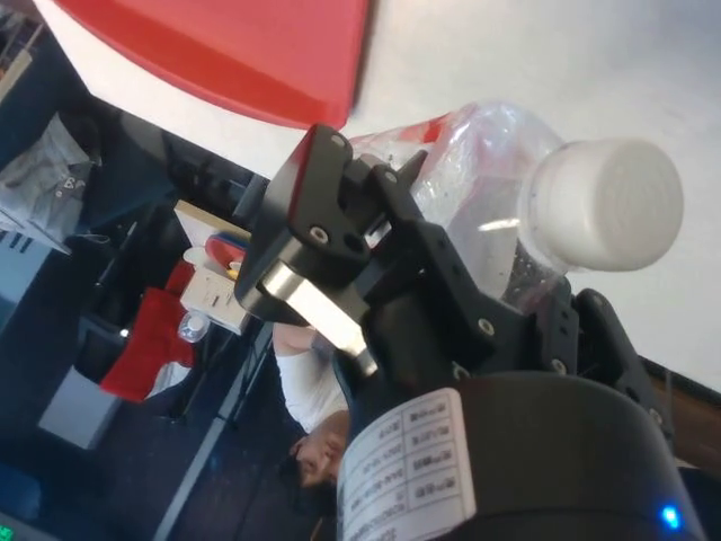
pixel of the tray ... [249, 51]
the surface at [19, 263] to the surface at [313, 515] dist ... 3.7 m
